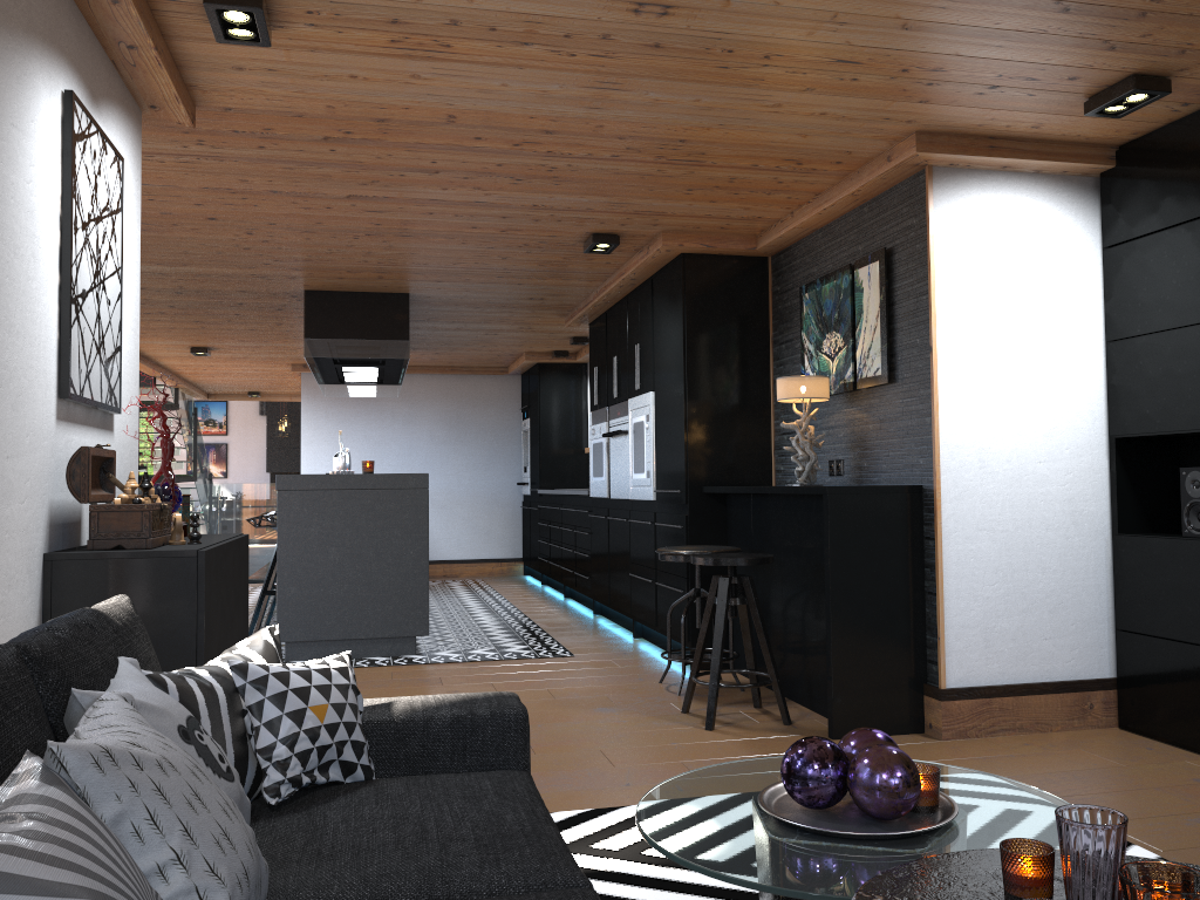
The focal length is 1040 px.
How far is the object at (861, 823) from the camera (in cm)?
209.6
